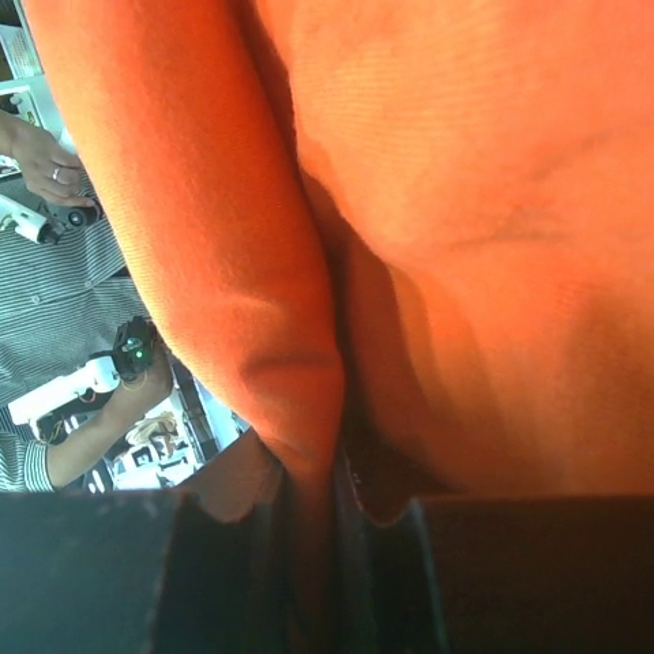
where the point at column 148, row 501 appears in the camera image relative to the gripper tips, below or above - Below.
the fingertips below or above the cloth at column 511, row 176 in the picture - Below.
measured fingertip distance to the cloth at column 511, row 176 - 3.7 inches.
